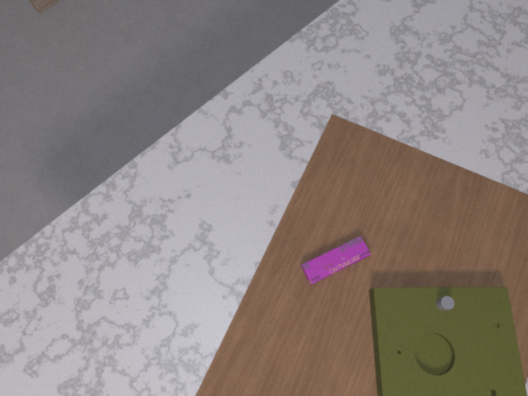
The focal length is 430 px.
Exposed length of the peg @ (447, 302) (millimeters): 17
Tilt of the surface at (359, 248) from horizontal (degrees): 0
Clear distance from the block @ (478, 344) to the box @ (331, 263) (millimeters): 40
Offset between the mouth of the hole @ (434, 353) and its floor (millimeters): 10
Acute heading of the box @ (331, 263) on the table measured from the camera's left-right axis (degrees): 26
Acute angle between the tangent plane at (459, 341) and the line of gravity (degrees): 90
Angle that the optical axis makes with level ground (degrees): 71
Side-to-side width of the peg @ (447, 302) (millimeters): 16
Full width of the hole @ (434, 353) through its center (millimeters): 50
